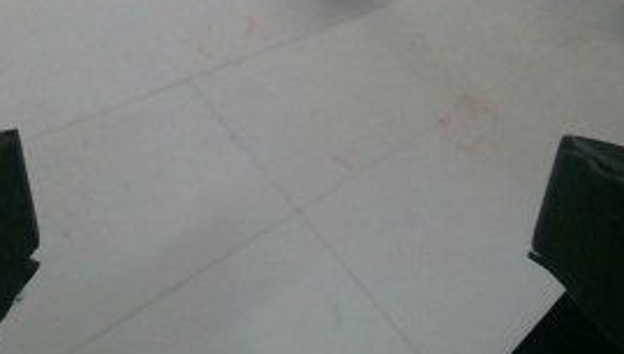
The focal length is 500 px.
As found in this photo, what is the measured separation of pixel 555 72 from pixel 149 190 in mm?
302

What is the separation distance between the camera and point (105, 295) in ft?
0.60

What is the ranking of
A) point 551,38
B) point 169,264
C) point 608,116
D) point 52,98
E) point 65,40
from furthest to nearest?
point 551,38
point 608,116
point 65,40
point 52,98
point 169,264

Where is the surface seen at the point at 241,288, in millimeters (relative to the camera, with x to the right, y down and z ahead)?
(-30, 46, 206)

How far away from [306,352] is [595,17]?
39.3cm

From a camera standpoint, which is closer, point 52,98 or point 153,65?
point 52,98

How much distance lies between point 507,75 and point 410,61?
73mm

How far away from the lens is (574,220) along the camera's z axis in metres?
0.08

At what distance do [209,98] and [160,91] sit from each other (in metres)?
0.03

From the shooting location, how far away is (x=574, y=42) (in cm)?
41.0

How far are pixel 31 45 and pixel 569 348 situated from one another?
0.30 m

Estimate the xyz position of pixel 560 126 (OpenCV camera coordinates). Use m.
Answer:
(0.158, -0.032, 0.344)

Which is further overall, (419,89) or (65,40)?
(419,89)

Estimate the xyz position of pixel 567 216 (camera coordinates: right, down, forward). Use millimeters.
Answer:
(40, 6, 85)

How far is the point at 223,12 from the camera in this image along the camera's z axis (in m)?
0.30

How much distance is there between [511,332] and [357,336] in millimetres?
79

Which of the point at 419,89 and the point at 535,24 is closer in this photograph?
the point at 419,89

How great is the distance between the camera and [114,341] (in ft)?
0.58

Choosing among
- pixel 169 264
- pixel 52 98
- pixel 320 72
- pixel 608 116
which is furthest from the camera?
pixel 608 116

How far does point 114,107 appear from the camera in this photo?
9.25 inches

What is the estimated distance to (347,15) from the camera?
13.31 inches

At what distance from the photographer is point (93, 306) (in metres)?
0.18

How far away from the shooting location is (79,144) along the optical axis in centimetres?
21.7
